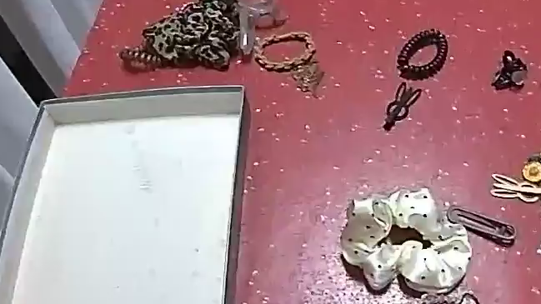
Pushing the white shallow tray at (118, 236) rightward: does that bring it nearer the image centre?
yes

After mirroring the image top-to-bottom, which would appear higher, the dark long clip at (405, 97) or the cream dotted scrunchie?
the cream dotted scrunchie

Would a person facing the camera need to reach to their right to get the dark long clip?
no

Once the picture is rotated 180 degrees, which would have the smaller top-origin y pixel value, the cream dotted scrunchie or the dark long clip?
the cream dotted scrunchie

